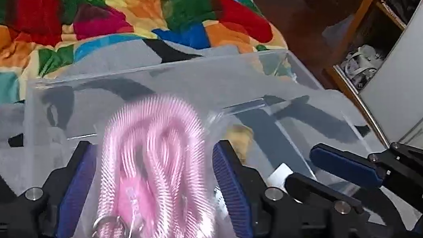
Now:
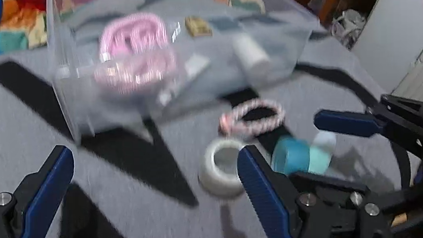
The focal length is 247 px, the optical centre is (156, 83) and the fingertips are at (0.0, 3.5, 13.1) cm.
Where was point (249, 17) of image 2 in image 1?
[287, 109]
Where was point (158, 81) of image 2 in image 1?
out of view
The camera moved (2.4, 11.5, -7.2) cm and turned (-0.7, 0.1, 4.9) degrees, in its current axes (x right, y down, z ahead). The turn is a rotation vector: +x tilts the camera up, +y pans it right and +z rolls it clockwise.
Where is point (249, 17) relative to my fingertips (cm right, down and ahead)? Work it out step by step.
Match in image 1: (287, 109)
Lens distortion: too large to triangulate
Depth by eye ≈ 31.7 cm
Right of the camera ≈ 13.0 cm
Down from the camera ≈ -9.3 cm
Offset = (right, down, depth) − fingertips = (13.0, -9.3, 31.7) − (0.0, 3.5, 13.1) = (13.0, -12.8, 18.6) cm
Between the fingers? no
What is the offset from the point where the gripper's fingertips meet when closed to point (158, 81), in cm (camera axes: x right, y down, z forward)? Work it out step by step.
Match in image 1: out of view, so can't triangulate
Depth by eye ≈ 18.2 cm
Right of the camera = (x − centre x) × depth / focal length = (158 − 156) × 18.2 / 247 = 0.1 cm
Down from the camera = (y − centre y) × depth / focal length = (81 − 83) × 18.2 / 247 = -0.1 cm
Offset = (right, down, depth) − fingertips = (0.1, -0.1, 18.2) − (0.0, 3.5, 13.1) = (0.1, -3.6, 5.1) cm
Between the fingers? no
